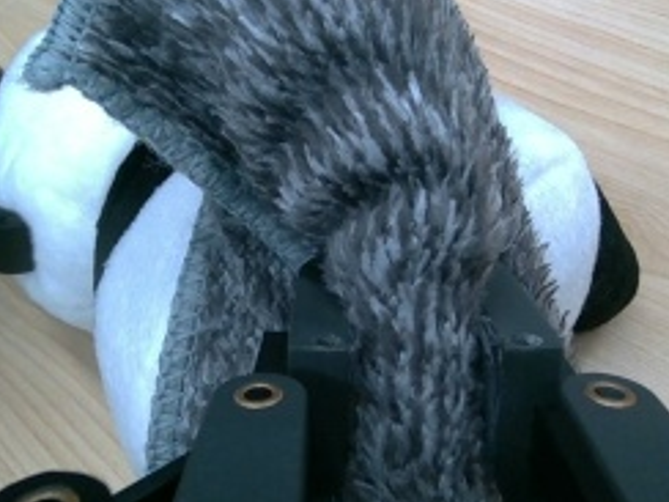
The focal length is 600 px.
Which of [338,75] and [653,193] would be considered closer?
[338,75]

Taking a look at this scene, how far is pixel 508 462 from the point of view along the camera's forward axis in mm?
76

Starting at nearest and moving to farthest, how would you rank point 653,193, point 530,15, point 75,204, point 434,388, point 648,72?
point 434,388, point 75,204, point 653,193, point 648,72, point 530,15

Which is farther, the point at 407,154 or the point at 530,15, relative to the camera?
the point at 530,15

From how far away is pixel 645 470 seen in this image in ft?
0.188

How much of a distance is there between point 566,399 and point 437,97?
0.142 ft

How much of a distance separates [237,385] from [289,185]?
0.102 ft

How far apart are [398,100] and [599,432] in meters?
0.049

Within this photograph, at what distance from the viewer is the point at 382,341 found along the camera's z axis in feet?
0.260

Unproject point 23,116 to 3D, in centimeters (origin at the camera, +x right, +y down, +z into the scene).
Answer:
(-10.4, -4.5, 20.3)

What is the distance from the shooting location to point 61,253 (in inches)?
7.89

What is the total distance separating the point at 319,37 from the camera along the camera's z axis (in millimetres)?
83

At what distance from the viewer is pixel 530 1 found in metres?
0.319

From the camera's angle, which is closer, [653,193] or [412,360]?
[412,360]

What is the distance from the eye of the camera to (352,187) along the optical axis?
0.084 meters

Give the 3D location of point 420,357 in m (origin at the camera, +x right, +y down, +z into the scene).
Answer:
(0.011, 0.014, 0.077)

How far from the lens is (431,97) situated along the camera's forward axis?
0.083 meters

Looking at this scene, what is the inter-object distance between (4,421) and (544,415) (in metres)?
0.248

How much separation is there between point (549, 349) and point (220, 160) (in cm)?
5.7

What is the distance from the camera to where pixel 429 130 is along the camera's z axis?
3.23 inches

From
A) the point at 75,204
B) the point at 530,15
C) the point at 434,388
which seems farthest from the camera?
the point at 530,15

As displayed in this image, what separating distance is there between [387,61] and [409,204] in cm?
2.0

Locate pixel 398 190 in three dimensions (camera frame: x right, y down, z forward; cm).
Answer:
(0.9, -0.8, 8.3)
